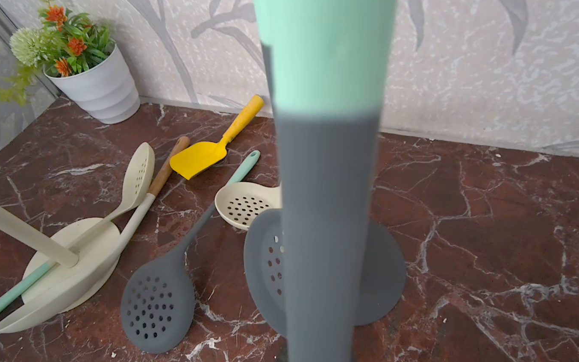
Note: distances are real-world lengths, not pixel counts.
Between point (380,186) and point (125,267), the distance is 0.39 m.
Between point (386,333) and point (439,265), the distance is 0.11 m.
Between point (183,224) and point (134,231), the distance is 0.07 m.
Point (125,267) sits 0.43 m from the camera.
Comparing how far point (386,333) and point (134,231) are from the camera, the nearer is point (386,333).
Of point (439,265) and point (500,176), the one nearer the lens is point (439,265).
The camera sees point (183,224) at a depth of 0.46 m.
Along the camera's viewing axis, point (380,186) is 0.44 m out.
